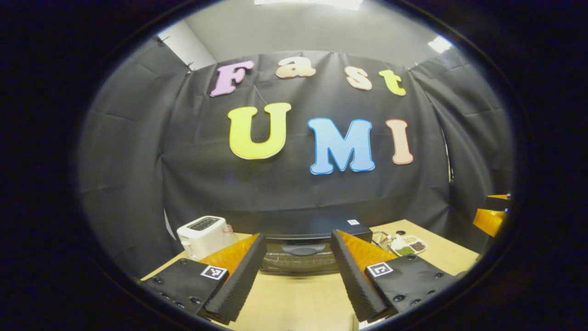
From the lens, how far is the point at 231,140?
74.0cm

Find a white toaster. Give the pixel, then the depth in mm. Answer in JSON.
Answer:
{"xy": [202, 230], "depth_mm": 410}

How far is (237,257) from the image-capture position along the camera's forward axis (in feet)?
0.301

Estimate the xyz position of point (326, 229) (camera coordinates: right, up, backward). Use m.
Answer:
(0.096, -0.204, -0.397)

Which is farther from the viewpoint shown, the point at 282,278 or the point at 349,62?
the point at 349,62

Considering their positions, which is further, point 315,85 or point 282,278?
point 315,85

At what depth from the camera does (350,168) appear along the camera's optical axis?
2.432ft

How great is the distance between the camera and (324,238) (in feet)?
1.125

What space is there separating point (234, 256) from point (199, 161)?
823 mm

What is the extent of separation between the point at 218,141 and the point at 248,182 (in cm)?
31.9

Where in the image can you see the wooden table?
(298, 299)

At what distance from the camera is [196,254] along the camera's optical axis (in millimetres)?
369

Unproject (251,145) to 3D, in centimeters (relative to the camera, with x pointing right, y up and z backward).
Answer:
(-22.5, 14.2, -74.1)

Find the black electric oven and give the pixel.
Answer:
(301, 257)

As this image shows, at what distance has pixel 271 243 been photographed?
0.355m

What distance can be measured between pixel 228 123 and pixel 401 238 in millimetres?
1121

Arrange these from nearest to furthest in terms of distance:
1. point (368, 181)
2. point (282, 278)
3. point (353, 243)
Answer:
1. point (353, 243)
2. point (282, 278)
3. point (368, 181)

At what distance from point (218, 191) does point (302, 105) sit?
0.721m

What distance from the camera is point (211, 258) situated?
81 millimetres

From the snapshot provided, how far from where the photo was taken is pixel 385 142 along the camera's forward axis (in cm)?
74.9
